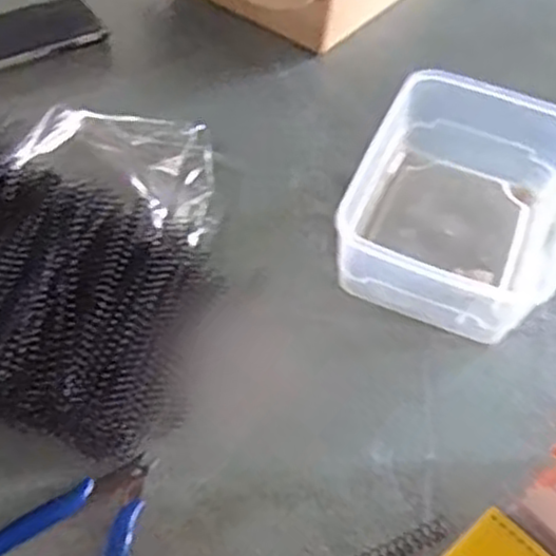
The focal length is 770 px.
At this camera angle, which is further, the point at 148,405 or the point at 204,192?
the point at 204,192

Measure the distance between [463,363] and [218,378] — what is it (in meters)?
0.180

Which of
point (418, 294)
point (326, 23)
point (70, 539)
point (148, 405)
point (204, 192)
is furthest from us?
point (326, 23)

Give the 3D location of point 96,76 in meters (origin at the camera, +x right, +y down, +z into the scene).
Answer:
(-0.178, -0.194, 0.761)

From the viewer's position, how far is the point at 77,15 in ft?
2.645

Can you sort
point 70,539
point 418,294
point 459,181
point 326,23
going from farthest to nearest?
point 326,23, point 459,181, point 418,294, point 70,539

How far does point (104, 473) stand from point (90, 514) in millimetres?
29

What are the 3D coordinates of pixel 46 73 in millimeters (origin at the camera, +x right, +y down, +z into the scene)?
(-226, -197, 757)

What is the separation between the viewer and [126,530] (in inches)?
17.76

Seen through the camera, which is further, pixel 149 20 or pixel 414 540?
pixel 149 20

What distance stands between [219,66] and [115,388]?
41.6 cm

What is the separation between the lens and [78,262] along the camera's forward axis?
1.632ft

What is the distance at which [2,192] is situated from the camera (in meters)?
0.510

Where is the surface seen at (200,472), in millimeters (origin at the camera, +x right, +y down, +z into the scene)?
(-50, 126, 488)

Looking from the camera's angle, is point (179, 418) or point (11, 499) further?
point (179, 418)

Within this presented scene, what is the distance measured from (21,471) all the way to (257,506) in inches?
5.93

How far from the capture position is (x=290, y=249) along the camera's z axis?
0.632 meters

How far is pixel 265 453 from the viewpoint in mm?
505

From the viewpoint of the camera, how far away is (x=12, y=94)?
0.737m

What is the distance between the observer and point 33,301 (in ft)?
1.517

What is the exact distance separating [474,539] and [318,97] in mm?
465

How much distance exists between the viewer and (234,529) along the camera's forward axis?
46.5 centimetres

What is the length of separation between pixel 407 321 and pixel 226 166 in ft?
0.702
